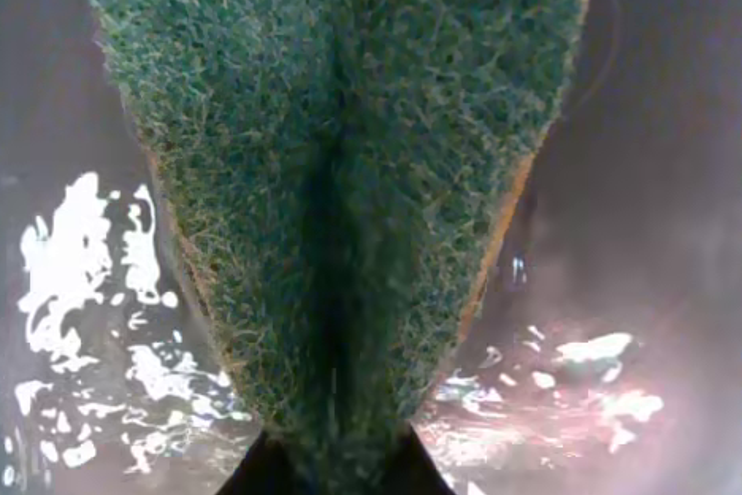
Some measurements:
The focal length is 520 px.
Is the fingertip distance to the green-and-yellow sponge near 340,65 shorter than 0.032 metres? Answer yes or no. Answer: No.
